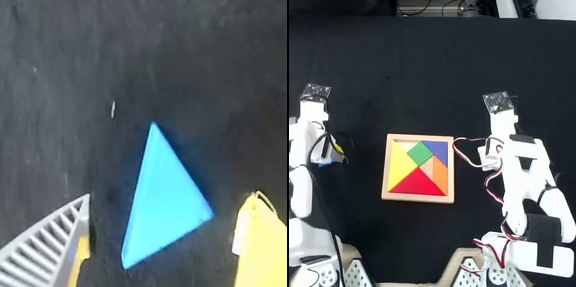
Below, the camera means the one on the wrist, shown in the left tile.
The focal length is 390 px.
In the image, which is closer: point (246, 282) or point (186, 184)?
point (246, 282)

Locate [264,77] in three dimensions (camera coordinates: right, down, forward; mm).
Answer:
(34, -19, 115)

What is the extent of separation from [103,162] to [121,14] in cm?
4.4

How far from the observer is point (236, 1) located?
0.356 ft

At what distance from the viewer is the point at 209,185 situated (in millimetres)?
124

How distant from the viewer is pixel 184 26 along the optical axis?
4.34 inches

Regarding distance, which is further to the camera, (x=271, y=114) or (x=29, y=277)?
(x=271, y=114)

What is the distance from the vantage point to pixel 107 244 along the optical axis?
0.426ft

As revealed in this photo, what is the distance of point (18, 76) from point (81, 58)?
0.020 metres

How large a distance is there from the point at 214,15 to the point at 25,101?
60 mm

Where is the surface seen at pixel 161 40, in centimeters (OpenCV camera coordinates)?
(0.5, -2.9, 11.1)

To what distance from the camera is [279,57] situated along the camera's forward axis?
113mm

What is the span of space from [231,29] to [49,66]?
52 mm

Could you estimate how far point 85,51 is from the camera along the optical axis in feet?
0.364

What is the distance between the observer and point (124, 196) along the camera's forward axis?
12.4 cm

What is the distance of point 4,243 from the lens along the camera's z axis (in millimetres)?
128

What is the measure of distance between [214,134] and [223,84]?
0.015 metres

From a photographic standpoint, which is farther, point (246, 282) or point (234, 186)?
point (234, 186)

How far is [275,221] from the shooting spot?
0.113m

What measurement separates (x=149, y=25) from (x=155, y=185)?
0.154 ft

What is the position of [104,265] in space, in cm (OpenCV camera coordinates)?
(-1.3, 4.2, 13.2)
